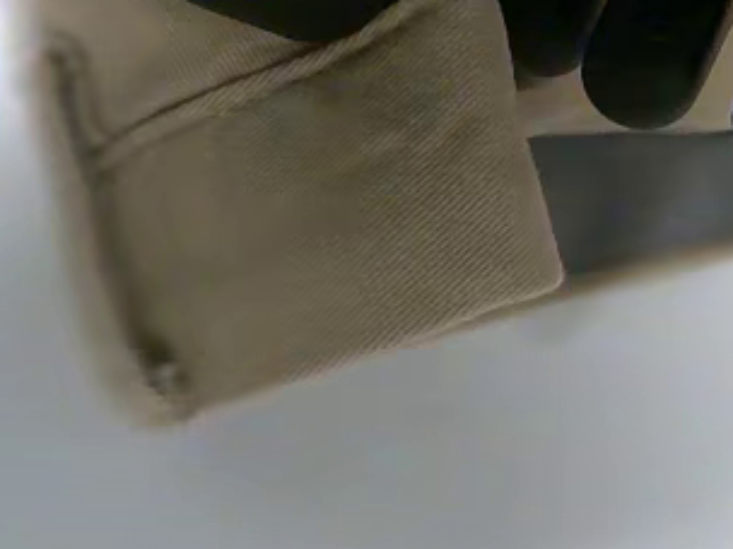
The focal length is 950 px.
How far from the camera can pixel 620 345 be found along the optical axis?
7.32 inches

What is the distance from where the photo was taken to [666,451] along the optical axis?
0.186 meters

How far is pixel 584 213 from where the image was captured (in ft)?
0.616

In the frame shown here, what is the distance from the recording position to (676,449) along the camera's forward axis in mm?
186

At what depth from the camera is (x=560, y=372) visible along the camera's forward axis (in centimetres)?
18.4

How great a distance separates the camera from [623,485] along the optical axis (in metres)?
0.184

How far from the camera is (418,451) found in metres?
0.180

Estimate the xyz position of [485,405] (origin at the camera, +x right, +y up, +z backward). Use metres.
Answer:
(0.022, -0.024, -0.180)

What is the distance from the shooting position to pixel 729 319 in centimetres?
18.9

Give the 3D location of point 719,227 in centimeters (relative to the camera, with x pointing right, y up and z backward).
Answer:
(7.3, 0.9, -19.0)

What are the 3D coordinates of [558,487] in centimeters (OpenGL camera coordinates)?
(3.7, -4.0, -18.3)

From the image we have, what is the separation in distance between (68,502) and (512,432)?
3.11 inches

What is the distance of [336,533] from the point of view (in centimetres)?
18.2
